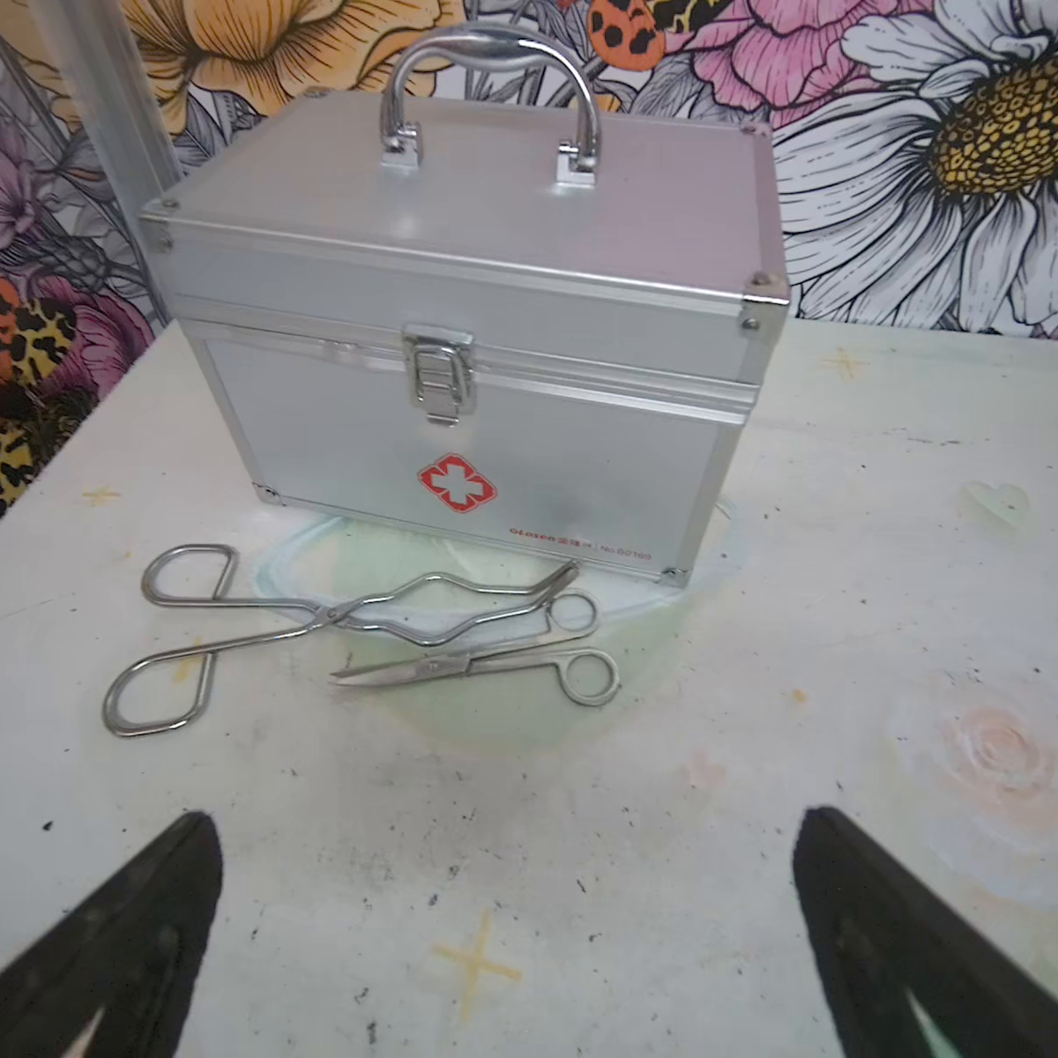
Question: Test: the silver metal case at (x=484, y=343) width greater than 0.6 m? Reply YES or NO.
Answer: NO

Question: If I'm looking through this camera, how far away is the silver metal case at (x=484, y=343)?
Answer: 0.238 m

